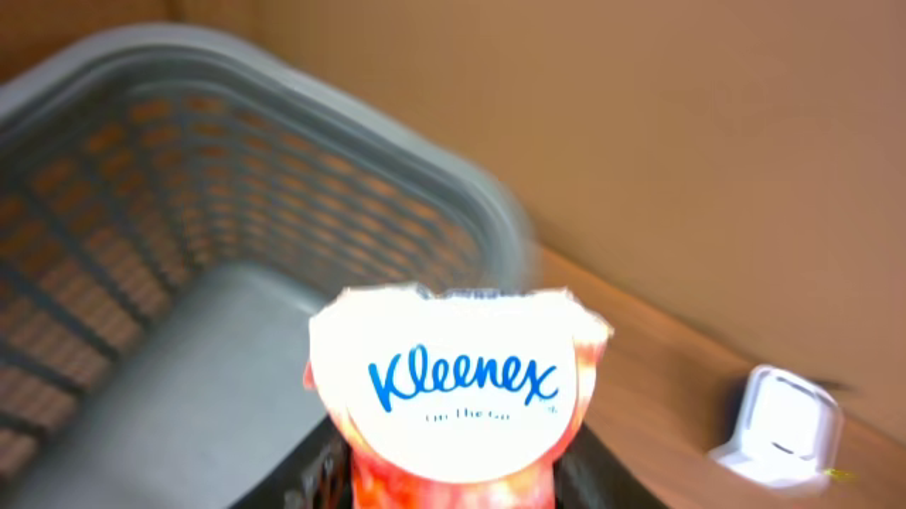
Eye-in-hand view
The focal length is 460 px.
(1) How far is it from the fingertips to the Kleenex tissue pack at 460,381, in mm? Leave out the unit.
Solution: 34
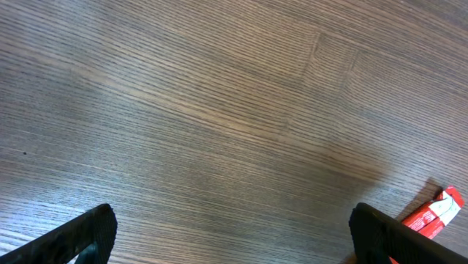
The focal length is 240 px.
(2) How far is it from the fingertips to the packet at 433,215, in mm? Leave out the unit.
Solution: 229
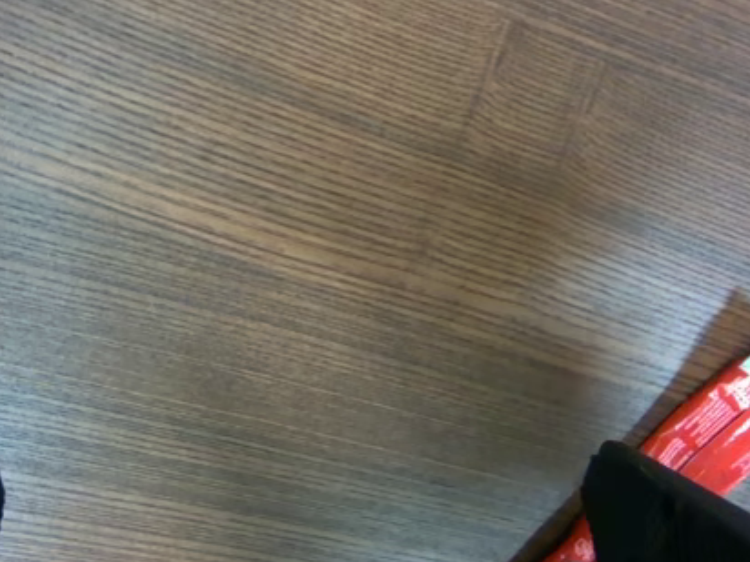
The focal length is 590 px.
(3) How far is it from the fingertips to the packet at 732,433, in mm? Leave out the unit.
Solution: 204
